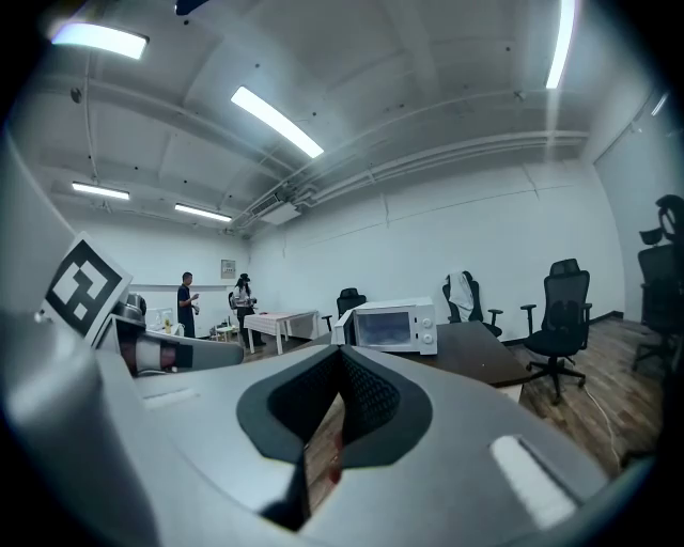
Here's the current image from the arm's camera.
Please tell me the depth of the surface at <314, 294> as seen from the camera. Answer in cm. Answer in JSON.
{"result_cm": 323.3}

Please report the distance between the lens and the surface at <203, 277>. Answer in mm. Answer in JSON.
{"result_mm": 3561}

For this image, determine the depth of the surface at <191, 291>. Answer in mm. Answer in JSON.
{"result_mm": 3269}

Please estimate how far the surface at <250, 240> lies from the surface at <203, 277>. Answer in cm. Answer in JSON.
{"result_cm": 185.9}

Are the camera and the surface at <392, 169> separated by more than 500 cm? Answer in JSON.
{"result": false}

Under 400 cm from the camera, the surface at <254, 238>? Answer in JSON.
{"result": false}

